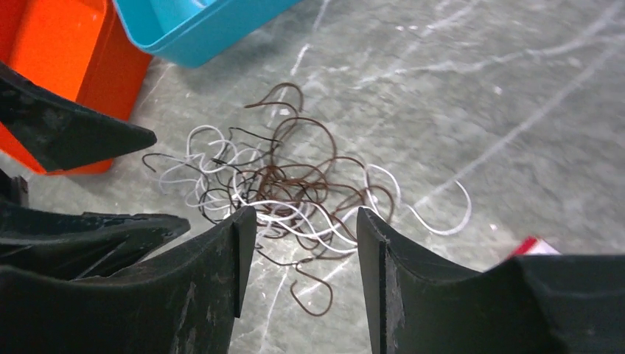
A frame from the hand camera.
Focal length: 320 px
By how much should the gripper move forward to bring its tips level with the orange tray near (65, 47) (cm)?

25.5 centimetres

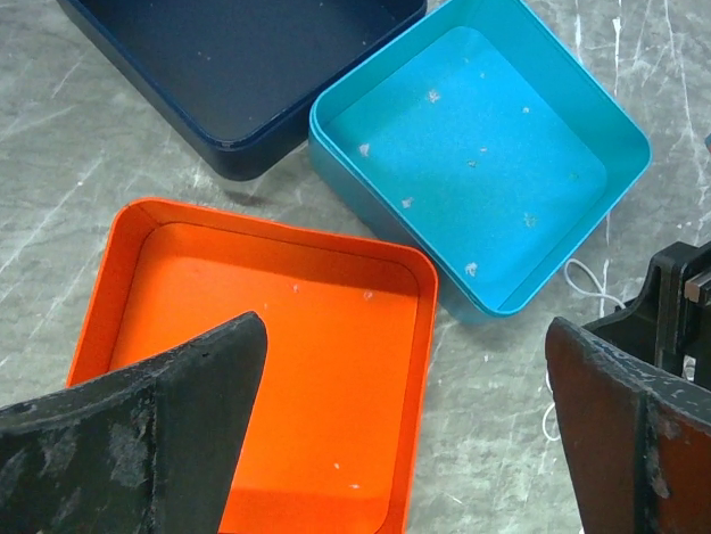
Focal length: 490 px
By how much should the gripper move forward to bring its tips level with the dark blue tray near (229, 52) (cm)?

25.5 centimetres

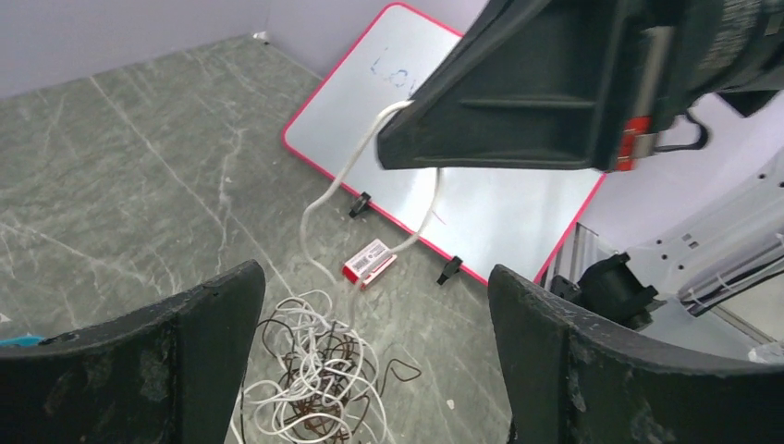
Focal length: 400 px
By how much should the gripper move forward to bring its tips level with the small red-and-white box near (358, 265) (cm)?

18.8 centimetres

